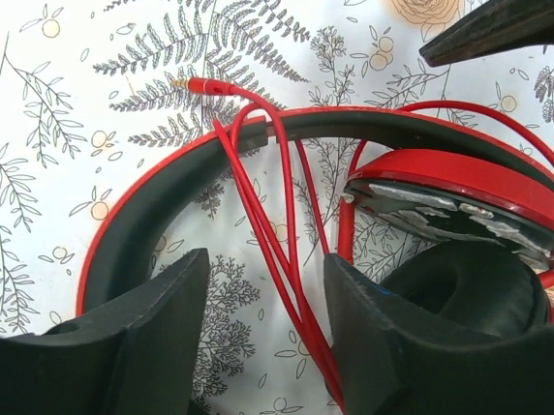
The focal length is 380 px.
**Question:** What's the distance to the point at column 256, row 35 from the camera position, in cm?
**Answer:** 19.0 cm

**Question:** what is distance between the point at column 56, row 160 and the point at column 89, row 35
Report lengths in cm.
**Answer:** 6.1 cm

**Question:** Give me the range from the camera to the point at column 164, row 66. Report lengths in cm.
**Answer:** 18.3 cm

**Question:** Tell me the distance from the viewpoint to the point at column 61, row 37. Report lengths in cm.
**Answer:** 17.6 cm

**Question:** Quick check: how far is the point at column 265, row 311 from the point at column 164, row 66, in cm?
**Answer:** 12.9 cm

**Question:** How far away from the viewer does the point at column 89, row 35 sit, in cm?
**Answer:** 17.8 cm

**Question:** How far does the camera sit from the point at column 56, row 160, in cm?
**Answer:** 17.4 cm

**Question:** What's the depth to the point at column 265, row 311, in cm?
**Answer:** 18.7 cm

